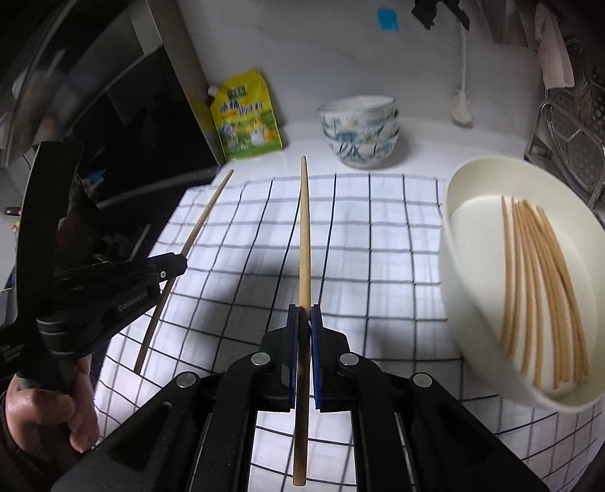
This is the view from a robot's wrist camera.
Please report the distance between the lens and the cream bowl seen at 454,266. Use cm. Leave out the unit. 13.5
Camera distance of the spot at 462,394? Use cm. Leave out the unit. 13.7
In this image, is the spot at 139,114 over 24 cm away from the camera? yes
